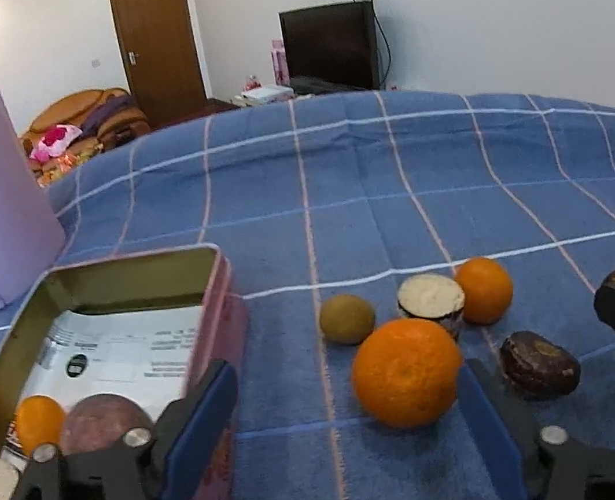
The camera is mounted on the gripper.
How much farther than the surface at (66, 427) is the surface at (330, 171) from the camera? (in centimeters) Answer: about 20.4 centimetres
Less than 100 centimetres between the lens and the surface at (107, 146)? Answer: no
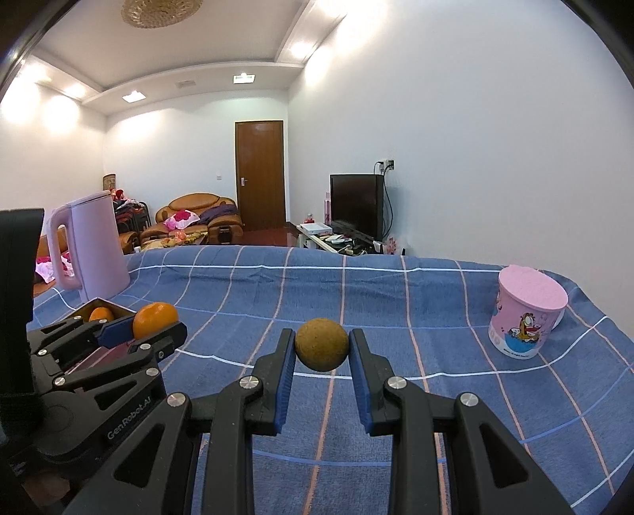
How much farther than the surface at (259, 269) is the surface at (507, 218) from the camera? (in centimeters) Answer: about 41.9 centimetres
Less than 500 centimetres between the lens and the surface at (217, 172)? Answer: yes
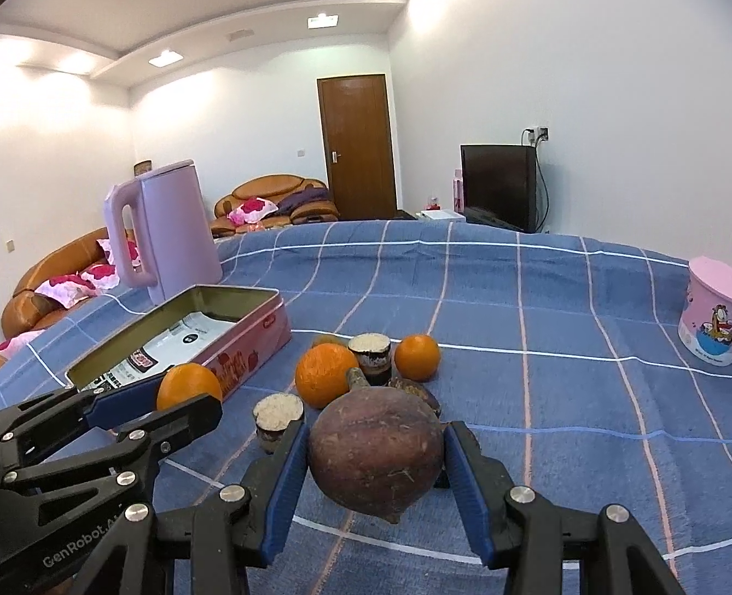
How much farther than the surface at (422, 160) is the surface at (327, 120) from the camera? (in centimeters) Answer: about 58.0 centimetres
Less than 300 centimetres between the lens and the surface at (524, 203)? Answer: yes
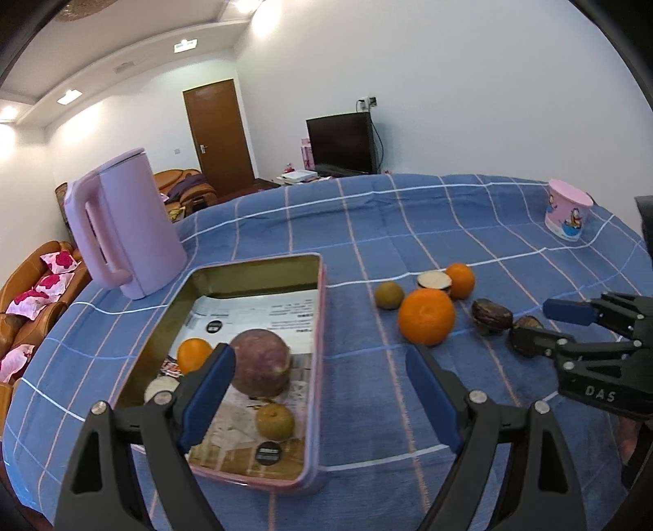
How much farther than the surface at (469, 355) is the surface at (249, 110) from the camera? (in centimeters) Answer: about 305.4 centimetres
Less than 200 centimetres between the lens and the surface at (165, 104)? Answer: no
